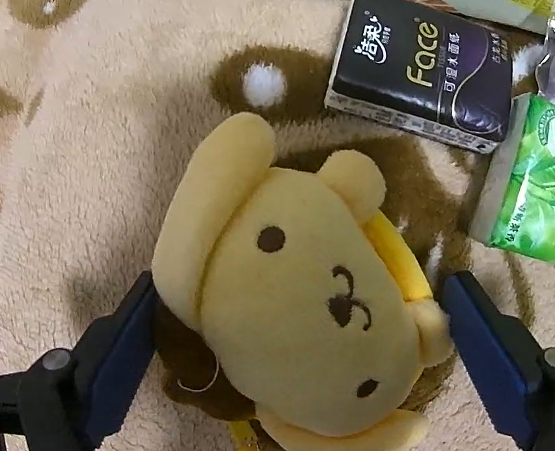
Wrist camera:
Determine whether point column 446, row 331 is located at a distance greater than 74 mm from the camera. yes
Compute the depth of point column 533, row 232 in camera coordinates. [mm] 111 mm
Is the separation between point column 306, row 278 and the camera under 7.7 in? yes
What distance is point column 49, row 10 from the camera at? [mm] 183 mm
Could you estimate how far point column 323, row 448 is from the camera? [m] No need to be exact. 0.10 m
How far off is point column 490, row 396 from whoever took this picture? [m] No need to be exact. 0.08 m
